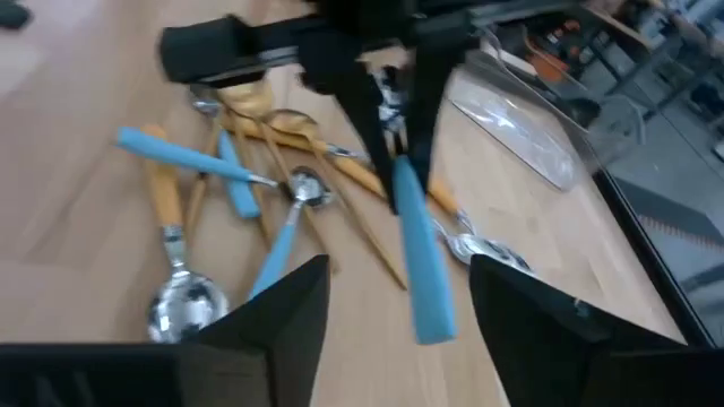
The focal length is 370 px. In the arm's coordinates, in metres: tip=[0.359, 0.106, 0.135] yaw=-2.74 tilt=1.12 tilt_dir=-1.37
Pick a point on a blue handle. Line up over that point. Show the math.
Blue handle: pixel (431, 294)
Going straight down, the gripper lands at: (288, 389)
Offset right in the image ≈ 0.023 m
Offset up in the image ≈ 0.005 m
Image right, in the arm's axes = (cos(yaw), sin(yaw)) = (cos(-2.74), sin(-2.74)) = (-0.920, -0.391)
Image up, in the arm's axes = (-sin(yaw), cos(yaw)) = (0.391, -0.920)
Move = offset right × image right + offset up × image up = 0.023 × (-0.920, -0.391) + 0.005 × (0.391, -0.920) = (-0.019, -0.014) m
New position = tip + move = (0.359, 0.106) + (-0.019, -0.014) = (0.340, 0.092) m
Distance to move = √((-0.019)² + (-0.014)²) = 0.024 m
Lined up already (within 0.02 m)? 0.024 ≥ 0.02, so no
